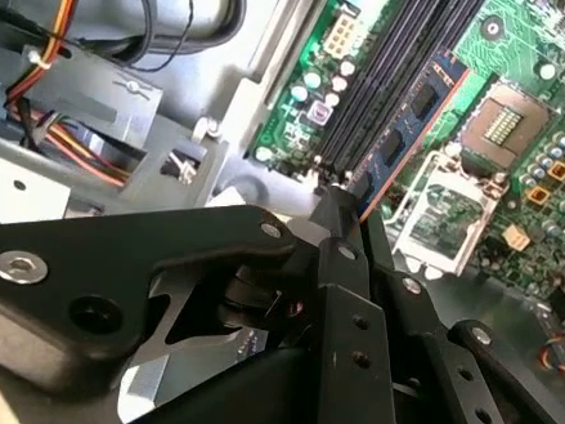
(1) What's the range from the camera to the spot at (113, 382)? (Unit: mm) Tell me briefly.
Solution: Depth: 70mm.
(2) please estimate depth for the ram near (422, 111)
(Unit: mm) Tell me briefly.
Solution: About 143mm from the camera.
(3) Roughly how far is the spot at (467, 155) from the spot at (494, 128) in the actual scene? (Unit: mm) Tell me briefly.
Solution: Roughly 21mm.
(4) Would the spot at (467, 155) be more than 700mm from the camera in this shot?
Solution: no
